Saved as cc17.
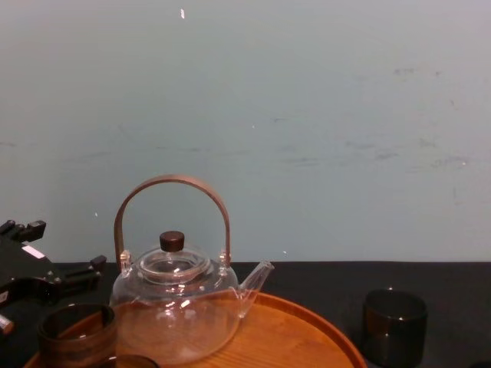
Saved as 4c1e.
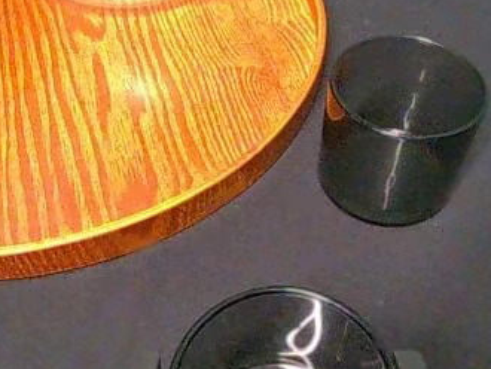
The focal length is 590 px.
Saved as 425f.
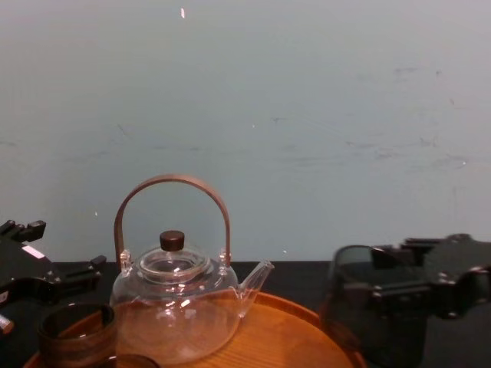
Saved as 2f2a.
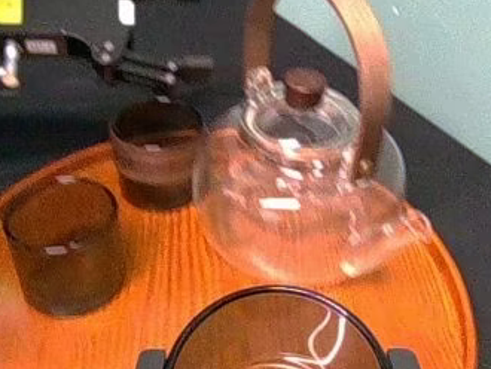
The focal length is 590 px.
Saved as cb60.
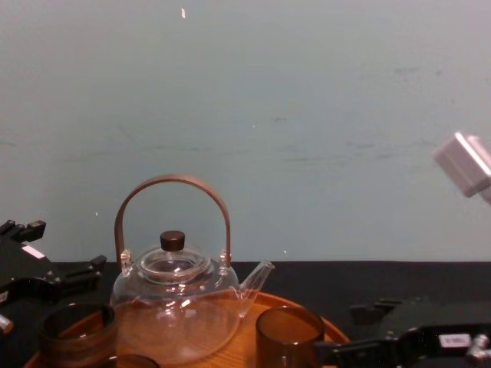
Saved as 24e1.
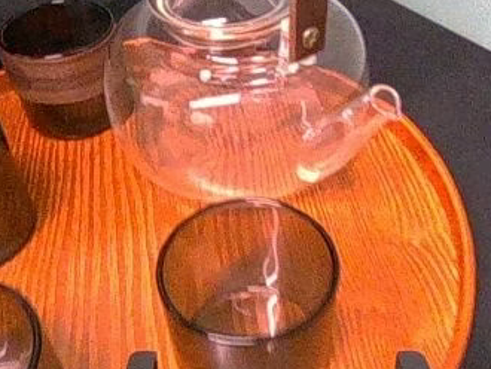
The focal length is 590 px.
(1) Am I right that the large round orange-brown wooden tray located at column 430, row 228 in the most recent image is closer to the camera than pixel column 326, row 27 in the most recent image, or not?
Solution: no
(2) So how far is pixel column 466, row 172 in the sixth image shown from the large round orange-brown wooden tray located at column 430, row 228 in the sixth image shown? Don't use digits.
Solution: two inches
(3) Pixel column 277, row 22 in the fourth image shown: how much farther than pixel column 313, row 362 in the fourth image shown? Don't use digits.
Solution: twenty-one inches
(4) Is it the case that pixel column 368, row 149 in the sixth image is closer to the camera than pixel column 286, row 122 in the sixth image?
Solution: no
